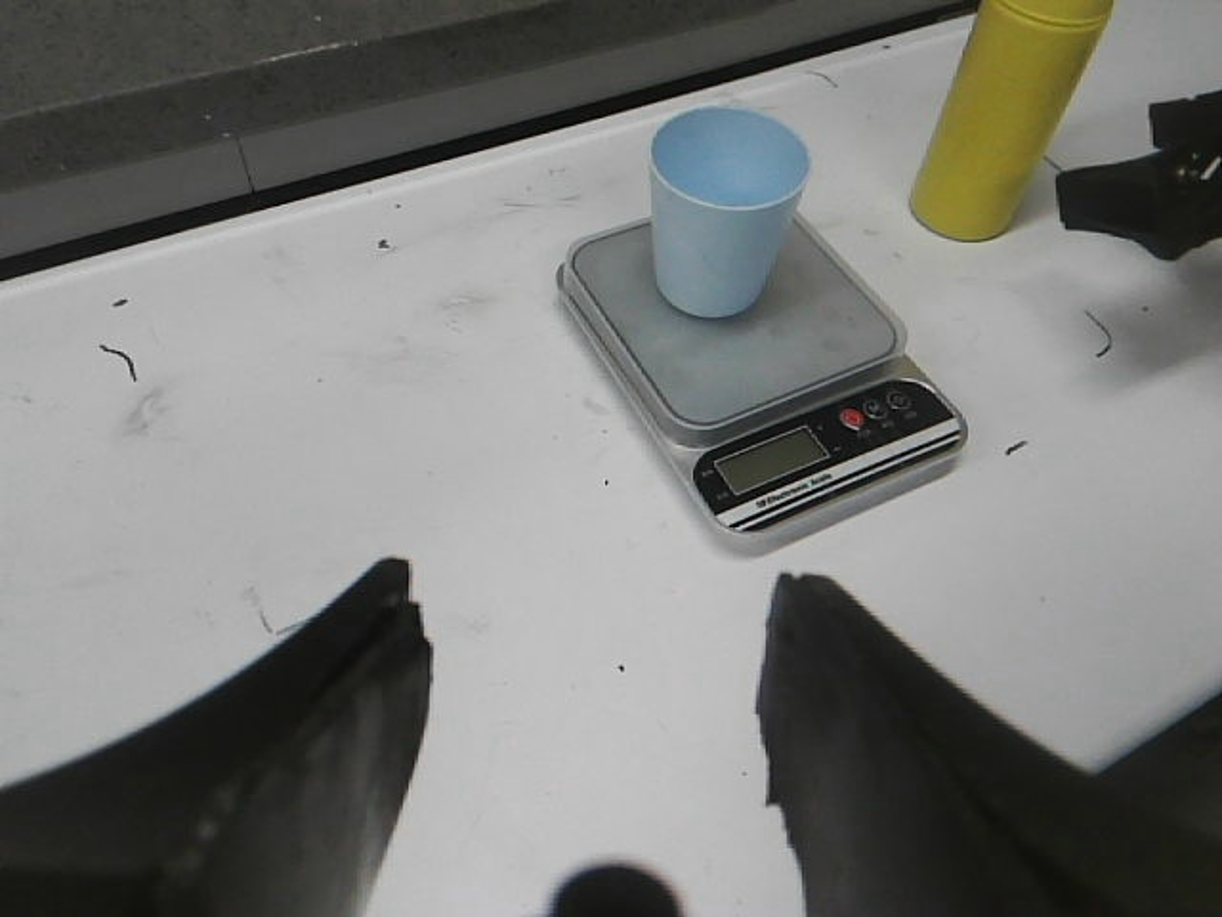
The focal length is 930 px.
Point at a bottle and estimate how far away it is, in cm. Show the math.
Position in the image: (1028, 48)
Opposite edges: (954, 83), (1052, 129)
Size in pixels = √((1052 - 954)² + (129 - 83)²) = 108 px
Physical size ≈ 5.9 cm
Distance = focal length × physical size / size in pixels = 930 × 5.9 / 108 = 50.8 cm
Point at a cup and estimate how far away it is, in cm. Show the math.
Position in the image: (728, 167)
Opposite edges: (730, 107), (730, 314)
Size in pixels = 314 - 107 = 207 px
Physical size ≈ 9.9 cm
Distance = focal length × physical size / size in pixels = 930 × 9.9 / 207 = 44.5 cm
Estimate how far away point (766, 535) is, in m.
0.429
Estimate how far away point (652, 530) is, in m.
0.447
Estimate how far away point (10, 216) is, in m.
0.516
